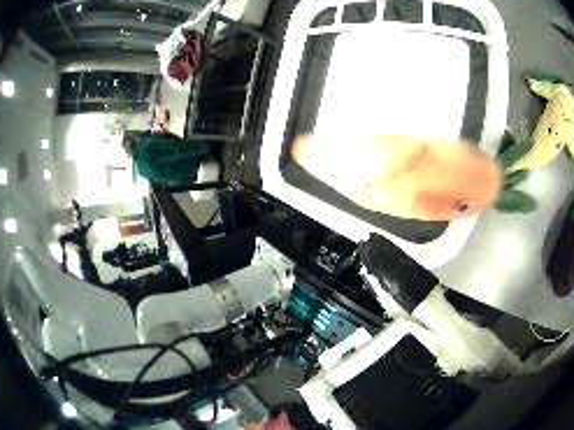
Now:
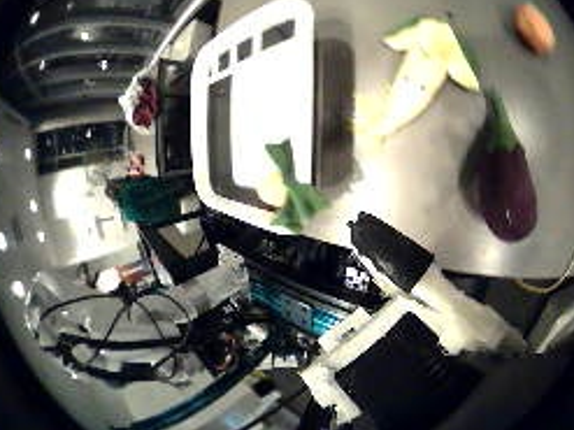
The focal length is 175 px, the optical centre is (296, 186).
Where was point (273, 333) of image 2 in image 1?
[288, 339]
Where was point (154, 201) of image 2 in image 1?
[173, 161]
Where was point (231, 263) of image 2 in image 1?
[271, 264]
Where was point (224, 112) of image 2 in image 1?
[316, 77]
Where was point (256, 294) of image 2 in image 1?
[291, 301]
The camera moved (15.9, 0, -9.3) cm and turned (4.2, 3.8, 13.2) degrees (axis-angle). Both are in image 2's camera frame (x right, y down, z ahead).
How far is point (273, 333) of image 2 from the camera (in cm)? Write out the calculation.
Same point in image 1: (288, 339)
Lens distortion: too large to triangulate
Estimated depth ≈ 54.9 cm
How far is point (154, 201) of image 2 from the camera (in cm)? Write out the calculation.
Same point in image 1: (173, 161)
Lens distortion: too large to triangulate
Estimated depth ≈ 153.5 cm
